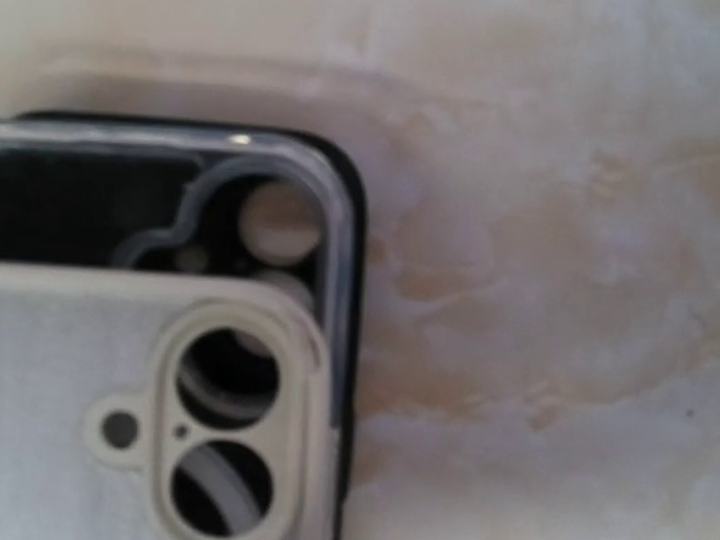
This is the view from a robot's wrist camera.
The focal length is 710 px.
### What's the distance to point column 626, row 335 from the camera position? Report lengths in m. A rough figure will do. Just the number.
0.14

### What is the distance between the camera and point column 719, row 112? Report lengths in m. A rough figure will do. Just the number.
0.15

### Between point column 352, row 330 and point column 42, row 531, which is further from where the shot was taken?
point column 352, row 330

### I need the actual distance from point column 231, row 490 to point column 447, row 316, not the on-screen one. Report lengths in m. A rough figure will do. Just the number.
0.05

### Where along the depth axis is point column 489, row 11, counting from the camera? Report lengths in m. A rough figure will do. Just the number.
0.14

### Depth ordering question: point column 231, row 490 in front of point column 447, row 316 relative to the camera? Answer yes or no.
yes

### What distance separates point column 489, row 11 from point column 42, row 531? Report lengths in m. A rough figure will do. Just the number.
0.13

